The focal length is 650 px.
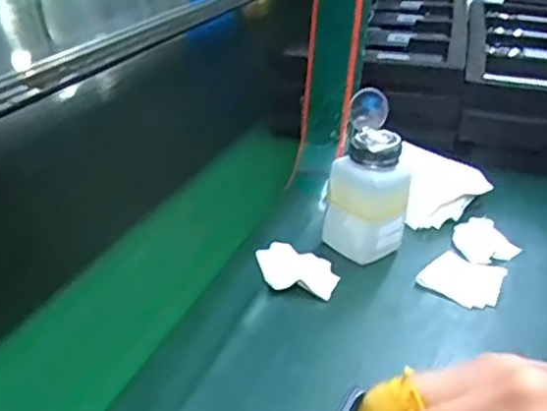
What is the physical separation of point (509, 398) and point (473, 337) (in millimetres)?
271

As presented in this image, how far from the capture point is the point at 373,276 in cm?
53.0

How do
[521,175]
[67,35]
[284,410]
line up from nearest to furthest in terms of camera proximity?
[284,410], [521,175], [67,35]

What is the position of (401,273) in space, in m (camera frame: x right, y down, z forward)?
(0.103, 0.055, 0.534)

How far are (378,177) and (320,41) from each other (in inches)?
6.55

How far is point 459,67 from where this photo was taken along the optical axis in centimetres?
71.8

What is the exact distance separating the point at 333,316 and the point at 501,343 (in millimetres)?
120

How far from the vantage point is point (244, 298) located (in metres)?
0.492

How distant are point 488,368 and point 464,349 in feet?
0.824

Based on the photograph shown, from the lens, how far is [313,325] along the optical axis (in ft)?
1.561

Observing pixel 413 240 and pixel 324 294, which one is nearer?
pixel 324 294

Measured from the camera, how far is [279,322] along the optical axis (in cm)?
47.5

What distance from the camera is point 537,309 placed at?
0.519 meters

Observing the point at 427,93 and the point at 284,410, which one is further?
the point at 427,93

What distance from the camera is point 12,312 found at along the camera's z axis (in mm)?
808

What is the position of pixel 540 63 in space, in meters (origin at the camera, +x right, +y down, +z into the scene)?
(0.318, -0.169, 0.798)

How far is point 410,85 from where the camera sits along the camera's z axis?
730mm

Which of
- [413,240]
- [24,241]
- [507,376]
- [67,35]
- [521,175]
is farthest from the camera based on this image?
[67,35]

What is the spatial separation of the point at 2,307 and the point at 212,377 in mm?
483

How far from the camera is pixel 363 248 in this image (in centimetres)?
54.0

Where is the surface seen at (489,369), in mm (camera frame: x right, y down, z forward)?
(74, 56, 228)

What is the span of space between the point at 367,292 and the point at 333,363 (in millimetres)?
82

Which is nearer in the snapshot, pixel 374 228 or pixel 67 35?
pixel 374 228
